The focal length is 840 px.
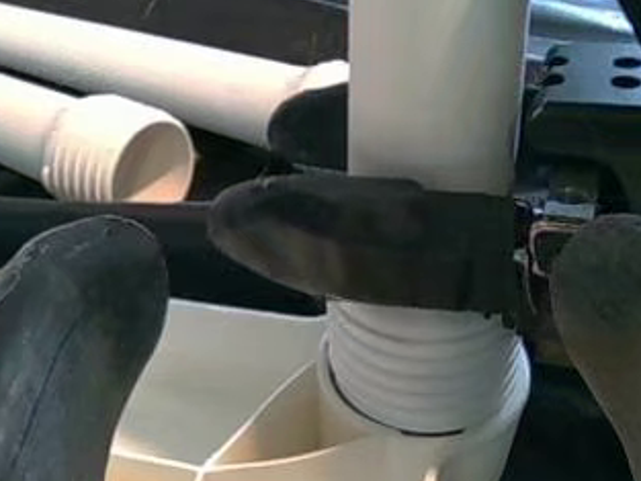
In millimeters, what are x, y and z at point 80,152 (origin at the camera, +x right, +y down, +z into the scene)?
(-87, -32, 298)

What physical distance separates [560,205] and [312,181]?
43mm

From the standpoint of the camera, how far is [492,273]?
0.143 m

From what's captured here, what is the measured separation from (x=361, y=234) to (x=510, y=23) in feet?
0.145

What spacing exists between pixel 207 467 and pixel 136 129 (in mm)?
151

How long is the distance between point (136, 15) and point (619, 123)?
37.9 cm

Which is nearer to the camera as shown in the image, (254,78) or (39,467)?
(39,467)

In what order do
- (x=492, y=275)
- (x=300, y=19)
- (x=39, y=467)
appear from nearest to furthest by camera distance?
(x=39, y=467)
(x=492, y=275)
(x=300, y=19)

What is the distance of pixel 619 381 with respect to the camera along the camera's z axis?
0.293 feet

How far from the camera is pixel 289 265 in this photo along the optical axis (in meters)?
0.153

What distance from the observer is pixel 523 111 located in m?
0.153

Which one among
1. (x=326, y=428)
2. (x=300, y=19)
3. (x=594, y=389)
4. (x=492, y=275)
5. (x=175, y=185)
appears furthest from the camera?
(x=300, y=19)

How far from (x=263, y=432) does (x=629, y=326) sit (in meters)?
0.121

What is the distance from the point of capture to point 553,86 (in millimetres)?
152

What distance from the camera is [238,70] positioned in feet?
1.121

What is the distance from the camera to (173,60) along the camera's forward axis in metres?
0.360

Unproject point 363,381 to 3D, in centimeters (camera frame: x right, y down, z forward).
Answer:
(0.9, 3.1, 18.1)

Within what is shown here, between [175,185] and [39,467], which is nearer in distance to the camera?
[39,467]

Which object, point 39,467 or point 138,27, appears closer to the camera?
point 39,467

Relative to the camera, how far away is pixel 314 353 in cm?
21.3

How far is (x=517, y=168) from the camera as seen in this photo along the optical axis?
153 millimetres

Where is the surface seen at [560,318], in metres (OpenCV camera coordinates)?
(0.030, 0.010, 0.106)
